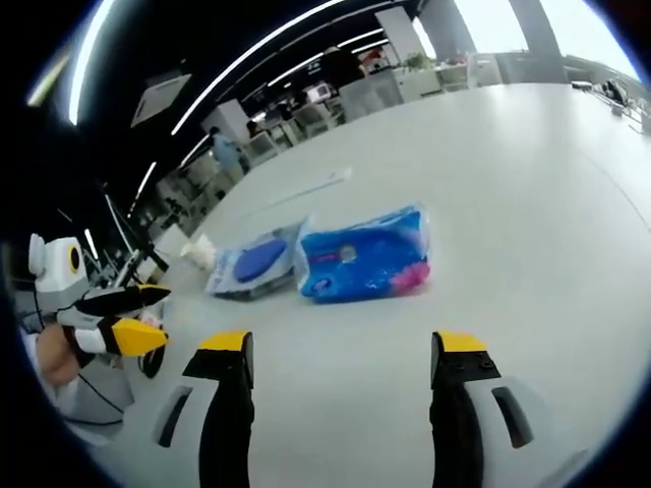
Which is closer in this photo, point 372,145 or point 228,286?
point 228,286

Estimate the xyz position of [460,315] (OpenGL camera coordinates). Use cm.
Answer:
(9.3, -5.9, -13.6)

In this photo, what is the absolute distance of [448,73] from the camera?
2.088m

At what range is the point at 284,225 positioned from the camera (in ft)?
1.254

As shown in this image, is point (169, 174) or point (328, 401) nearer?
point (328, 401)

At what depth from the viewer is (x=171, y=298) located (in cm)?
42.2

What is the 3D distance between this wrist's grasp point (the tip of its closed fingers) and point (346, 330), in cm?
5.4

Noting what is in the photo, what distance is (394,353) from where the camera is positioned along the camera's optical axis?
0.141 metres

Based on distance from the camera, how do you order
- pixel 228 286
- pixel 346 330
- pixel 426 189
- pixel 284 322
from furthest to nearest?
pixel 228 286
pixel 426 189
pixel 284 322
pixel 346 330

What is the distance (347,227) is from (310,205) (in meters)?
0.125

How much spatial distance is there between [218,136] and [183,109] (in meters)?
1.467

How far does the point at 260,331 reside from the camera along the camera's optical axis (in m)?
0.217

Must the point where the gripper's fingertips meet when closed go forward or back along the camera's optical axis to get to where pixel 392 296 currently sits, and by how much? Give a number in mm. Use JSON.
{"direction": "forward", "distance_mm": 53}

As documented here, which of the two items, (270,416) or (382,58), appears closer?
(270,416)

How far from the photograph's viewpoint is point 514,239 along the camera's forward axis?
0.495 feet

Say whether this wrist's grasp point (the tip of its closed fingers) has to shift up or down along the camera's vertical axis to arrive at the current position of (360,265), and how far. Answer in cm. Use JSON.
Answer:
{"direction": "up", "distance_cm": 2.8}

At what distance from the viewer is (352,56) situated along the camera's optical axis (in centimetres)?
178.5

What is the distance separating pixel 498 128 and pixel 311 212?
1.349ft

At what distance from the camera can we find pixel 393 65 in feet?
12.835

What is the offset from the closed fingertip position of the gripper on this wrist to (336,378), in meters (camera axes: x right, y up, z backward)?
(-0.012, -0.056, -0.017)

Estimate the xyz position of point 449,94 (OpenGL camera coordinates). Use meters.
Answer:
(0.451, 0.583, -0.637)

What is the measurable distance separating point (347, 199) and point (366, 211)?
60 mm

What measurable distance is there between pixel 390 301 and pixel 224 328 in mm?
224

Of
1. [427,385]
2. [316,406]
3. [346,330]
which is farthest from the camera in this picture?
[346,330]

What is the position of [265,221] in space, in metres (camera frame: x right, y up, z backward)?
(-0.152, 0.037, -0.441)

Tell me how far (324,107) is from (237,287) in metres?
2.844

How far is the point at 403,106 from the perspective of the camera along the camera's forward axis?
0.714 meters
